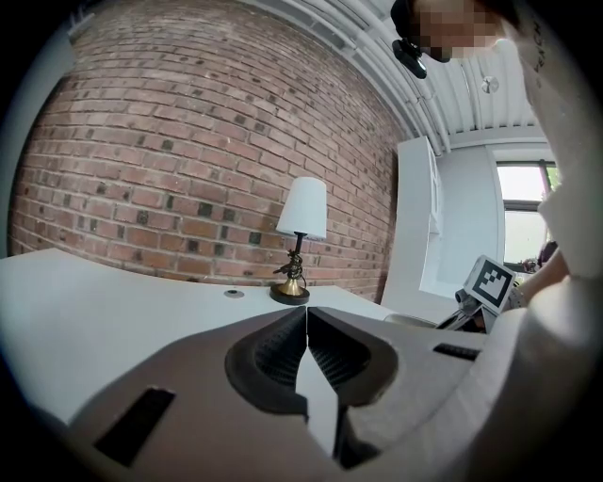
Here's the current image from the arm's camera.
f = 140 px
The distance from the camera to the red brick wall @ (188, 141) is 31.9 centimetres.
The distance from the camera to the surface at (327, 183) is 62.8 centimetres.
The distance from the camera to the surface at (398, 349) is 4.5 centimetres.
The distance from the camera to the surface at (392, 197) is 101.2 centimetres.
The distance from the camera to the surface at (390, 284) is 88.9 centimetres.
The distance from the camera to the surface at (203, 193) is 36.9 centimetres.
